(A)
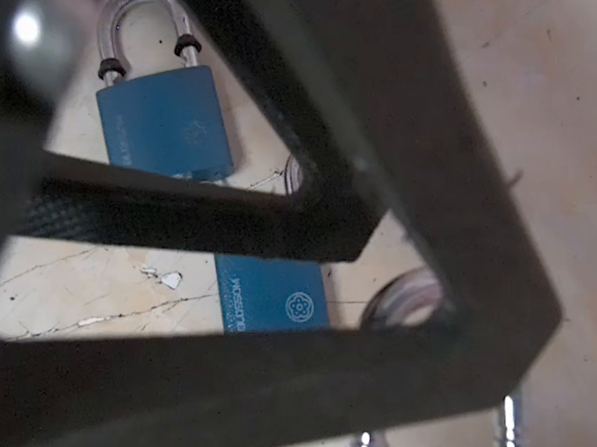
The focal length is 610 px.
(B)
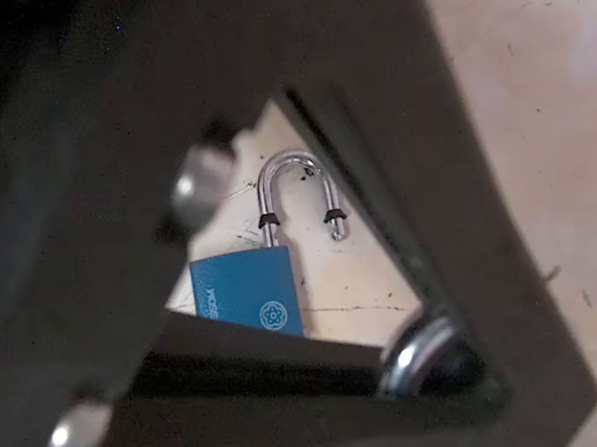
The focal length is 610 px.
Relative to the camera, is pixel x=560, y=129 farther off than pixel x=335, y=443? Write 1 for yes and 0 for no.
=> 1
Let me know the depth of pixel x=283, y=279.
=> 219 mm.
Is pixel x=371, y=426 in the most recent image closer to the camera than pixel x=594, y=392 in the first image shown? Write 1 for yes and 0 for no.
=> 1
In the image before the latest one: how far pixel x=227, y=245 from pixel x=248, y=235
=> 4 mm.
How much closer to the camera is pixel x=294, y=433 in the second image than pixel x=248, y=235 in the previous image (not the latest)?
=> 44 mm.
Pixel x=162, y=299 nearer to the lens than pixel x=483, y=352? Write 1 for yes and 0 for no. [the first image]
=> 0
